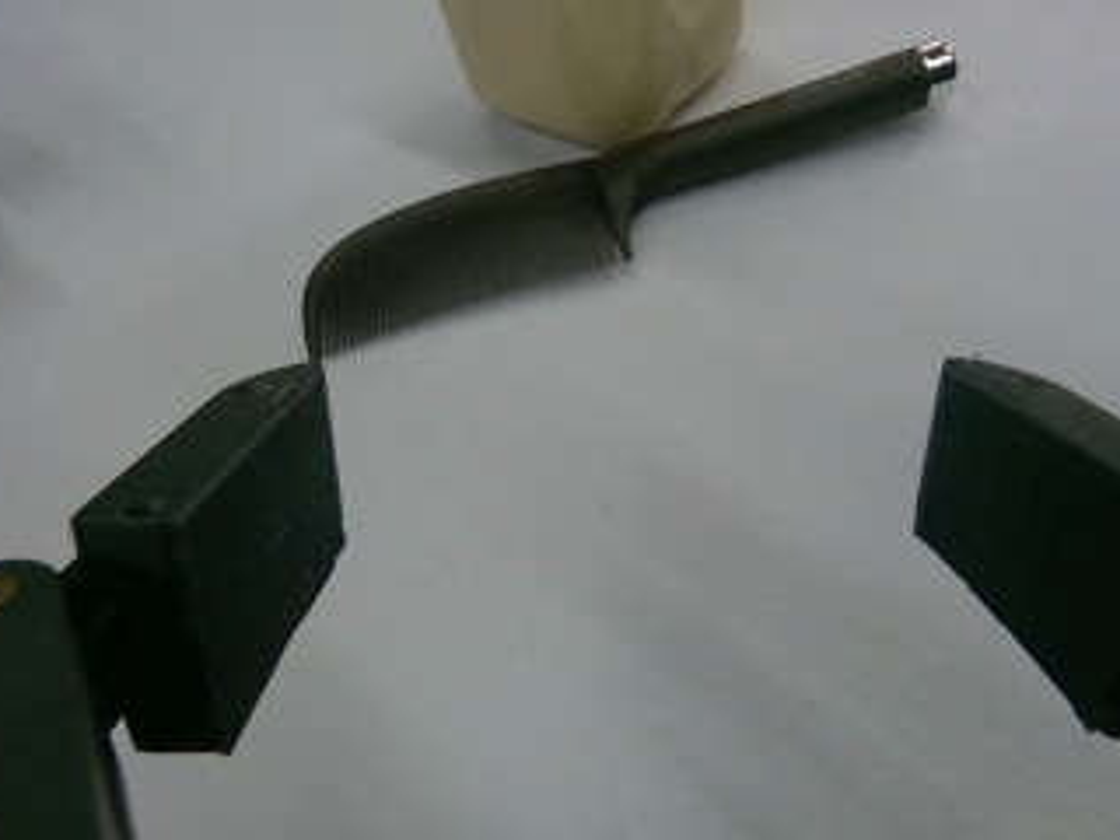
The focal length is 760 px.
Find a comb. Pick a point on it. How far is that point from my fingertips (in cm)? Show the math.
Where the fingertips would meet: at (636, 463), depth ≈ 11.2 cm
Comb: at (530, 229), depth ≈ 24.4 cm
Ahead = object depth − fingertip depth = 24.4 − 11.2 = 13.2 cm
Right of the fingertips ≈ -2.4 cm
Down from the fingertips ≈ -6.7 cm
Total distance = √(ahead² + right² + down²) = √(13.2² + (-2.4)² + (-6.7)²) = 15.0 cm
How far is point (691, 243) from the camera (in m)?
0.23
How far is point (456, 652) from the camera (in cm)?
17.5
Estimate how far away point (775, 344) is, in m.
0.21
